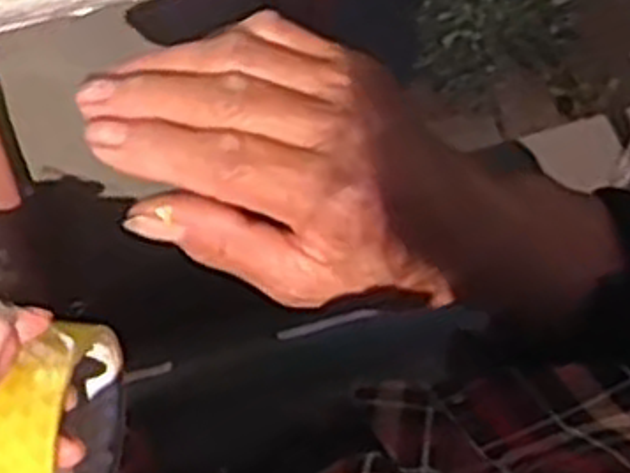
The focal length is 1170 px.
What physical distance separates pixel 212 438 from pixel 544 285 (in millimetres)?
340

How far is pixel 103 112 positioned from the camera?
1.175ft

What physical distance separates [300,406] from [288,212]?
364mm

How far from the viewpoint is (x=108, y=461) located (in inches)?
20.32

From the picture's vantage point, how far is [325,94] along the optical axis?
14.41 inches

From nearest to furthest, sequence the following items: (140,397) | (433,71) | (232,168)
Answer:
(232,168)
(140,397)
(433,71)

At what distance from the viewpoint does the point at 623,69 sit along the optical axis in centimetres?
242.1

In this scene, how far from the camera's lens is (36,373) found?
44.9 centimetres

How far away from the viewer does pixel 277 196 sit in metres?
0.347

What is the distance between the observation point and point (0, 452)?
1.439 feet

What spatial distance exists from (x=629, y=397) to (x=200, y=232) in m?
0.141

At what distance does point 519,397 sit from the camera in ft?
1.273

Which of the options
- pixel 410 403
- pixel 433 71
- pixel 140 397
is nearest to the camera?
pixel 410 403

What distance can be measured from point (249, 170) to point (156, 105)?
38 mm

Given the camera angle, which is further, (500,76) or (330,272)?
(500,76)

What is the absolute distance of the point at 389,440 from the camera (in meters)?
0.378

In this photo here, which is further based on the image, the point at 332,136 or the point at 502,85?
the point at 502,85

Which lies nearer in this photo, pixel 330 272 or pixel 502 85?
pixel 330 272

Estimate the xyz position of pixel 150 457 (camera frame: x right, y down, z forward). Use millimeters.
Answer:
(-98, 132, 693)

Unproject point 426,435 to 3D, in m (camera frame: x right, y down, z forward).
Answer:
(0.035, 0.063, 0.375)

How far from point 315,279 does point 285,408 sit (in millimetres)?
332

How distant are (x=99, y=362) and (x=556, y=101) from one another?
189.3cm

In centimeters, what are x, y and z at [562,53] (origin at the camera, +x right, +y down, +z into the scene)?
(48.3, -35.8, 234.4)
